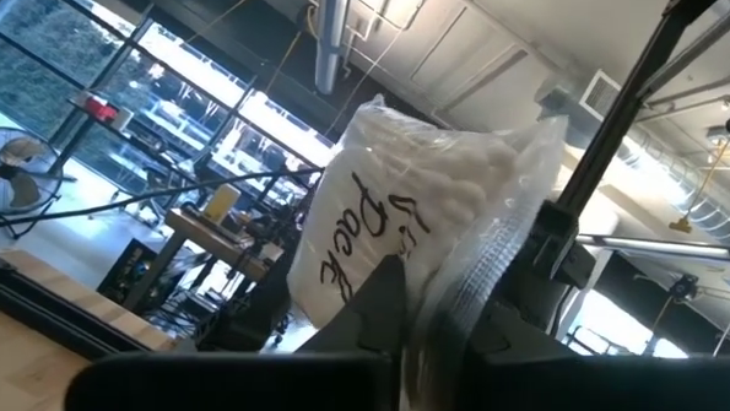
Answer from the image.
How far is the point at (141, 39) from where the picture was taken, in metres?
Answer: Approximately 4.33 m
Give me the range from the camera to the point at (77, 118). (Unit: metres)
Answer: Approximately 4.01 m
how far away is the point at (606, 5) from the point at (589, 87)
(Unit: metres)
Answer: Approximately 0.54 m
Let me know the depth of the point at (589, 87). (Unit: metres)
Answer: Approximately 2.69 m
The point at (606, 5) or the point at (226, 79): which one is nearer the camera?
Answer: The point at (606, 5)
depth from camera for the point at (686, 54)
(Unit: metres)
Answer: Approximately 0.61 m
